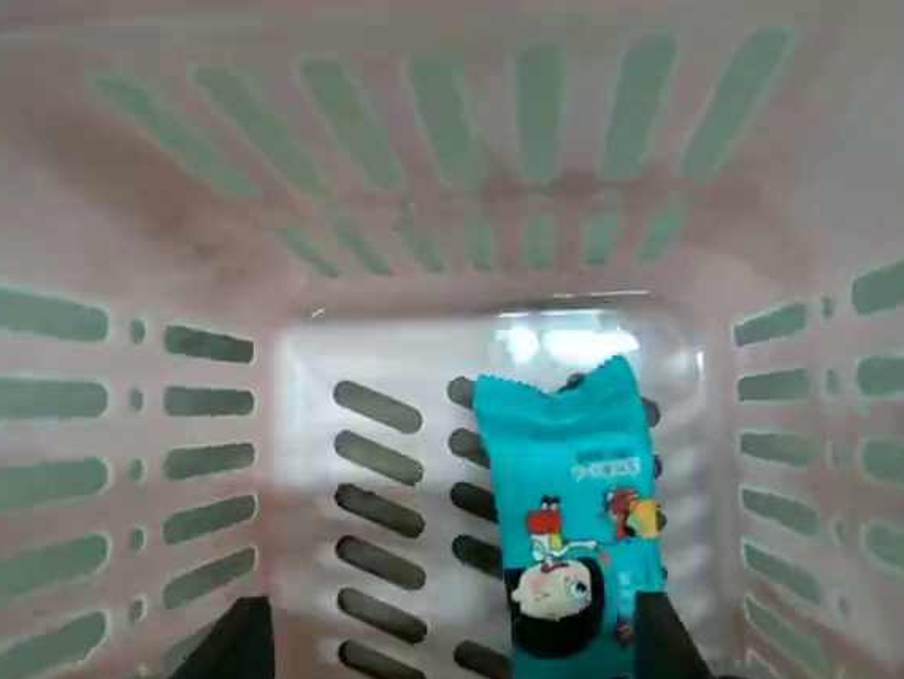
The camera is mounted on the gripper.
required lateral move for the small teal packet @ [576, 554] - Right.
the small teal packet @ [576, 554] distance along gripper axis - 1.9 cm.
